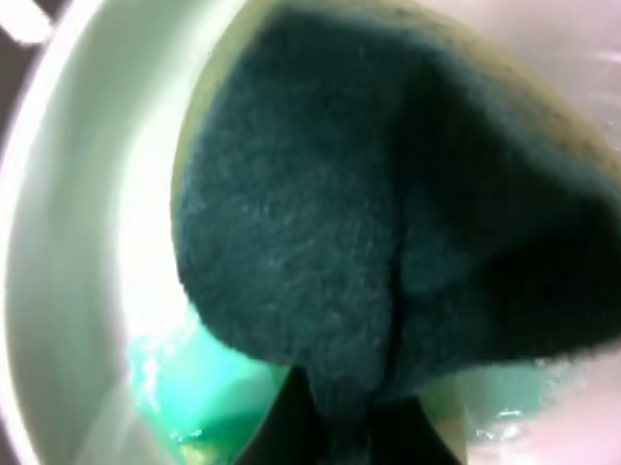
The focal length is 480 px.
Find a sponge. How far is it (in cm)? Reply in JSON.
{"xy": [425, 235], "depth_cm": 7.7}
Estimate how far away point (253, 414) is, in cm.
9.7
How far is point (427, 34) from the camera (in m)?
0.07
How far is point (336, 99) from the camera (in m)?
0.07
